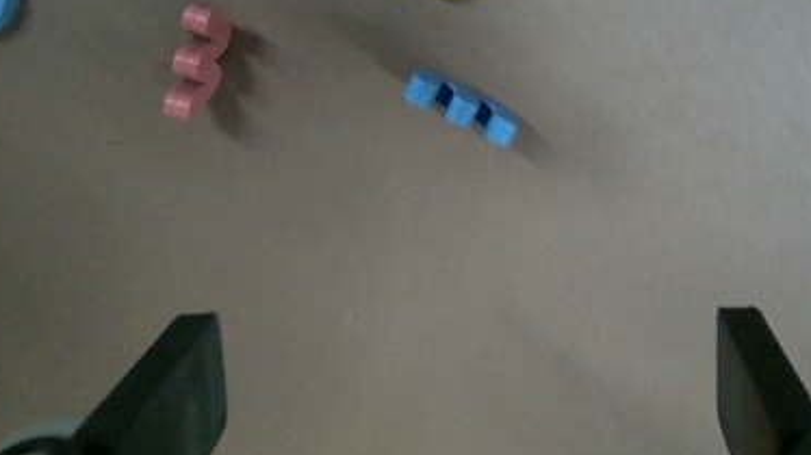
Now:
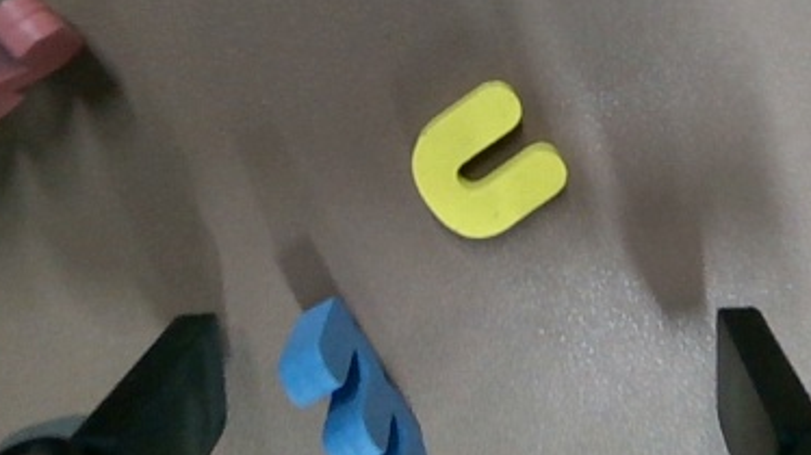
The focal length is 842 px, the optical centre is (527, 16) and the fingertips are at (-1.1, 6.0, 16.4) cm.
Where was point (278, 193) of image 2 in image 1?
[364, 37]
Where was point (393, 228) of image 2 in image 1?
[421, 16]
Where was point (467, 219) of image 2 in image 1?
out of view
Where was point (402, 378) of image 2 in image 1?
[478, 87]
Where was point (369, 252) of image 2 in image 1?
[420, 34]
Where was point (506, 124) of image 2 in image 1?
out of view
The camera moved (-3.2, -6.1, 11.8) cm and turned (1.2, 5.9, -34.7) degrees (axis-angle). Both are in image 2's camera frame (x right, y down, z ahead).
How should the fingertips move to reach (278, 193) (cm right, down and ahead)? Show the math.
In image 1: (364, 37)
Lens distortion: small
Corrected for the turn = (364, 37) rotated by (-1.2, -5.9, 34.7) degrees = (290, -71)
Shift in y = -71 − 193 = -264 px
Pixels from centre = -71 − 16 = -87 px
Depth = (focal length × move down − pixels from centre × move ahead) ÷ shift = (842 × (-6.1) − (-87) × 11.8) ÷ (-264) = (-5136.2 − (-1026.6)) ÷ (-264) = -4109.6 ÷ (-264) = 15.6 cm
Right of the camera = (x − centre x) × depth ÷ focal length = (278 − 527) × 15.6 ÷ 842 = -4.6 cm
Down from the camera = (y − centre y) × depth ÷ focal length = (193 − 16) × 15.6 ÷ 842 = 3.3 cm
Offset = (right, down, depth) − fingertips = (-4.6, 3.3, 15.6) − (-1.1, 6.0, 16.4) = (-3.5, -2.7, -0.8) cm
Between the fingers? no
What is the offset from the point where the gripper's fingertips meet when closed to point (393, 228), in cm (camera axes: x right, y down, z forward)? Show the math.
In image 1: (421, 16)
Lens distortion: small
Corrected for the turn = (421, 16) rotated by (-1.2, -5.9, 34.7) degrees = (351, -54)
Shift in y = -54 − 228 = -282 px
Pixels from centre = -54 − 16 = -70 px
Depth = (focal length × move down − pixels from centre × move ahead) ÷ shift = (842 × (-6.1) − (-70) × 11.8) ÷ (-282) = (-5136.2 − (-826)) ÷ (-282) = -4310.2 ÷ (-282) = 15.3 cm
Right of the camera = (x − centre x) × depth ÷ focal length = (393 − 527) × 15.3 ÷ 842 = -2.4 cm
Down from the camera = (y − centre y) × depth ÷ focal length = (228 − 16) × 15.3 ÷ 842 = 3.9 cm
Offset = (right, down, depth) − fingertips = (-2.4, 3.9, 15.3) − (-1.1, 6.0, 16.4) = (-1.3, -2.1, -1.1) cm
Between the fingers? no
